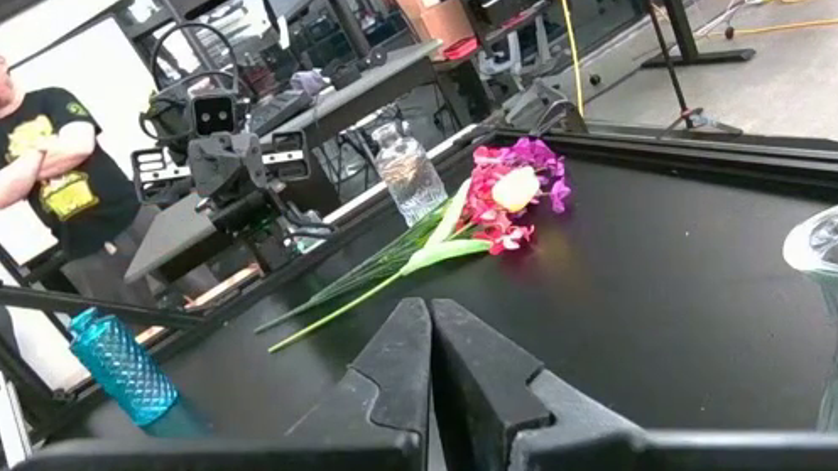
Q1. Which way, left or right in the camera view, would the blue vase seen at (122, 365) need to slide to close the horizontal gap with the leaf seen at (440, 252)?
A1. right

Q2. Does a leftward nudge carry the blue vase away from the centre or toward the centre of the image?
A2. away from the centre

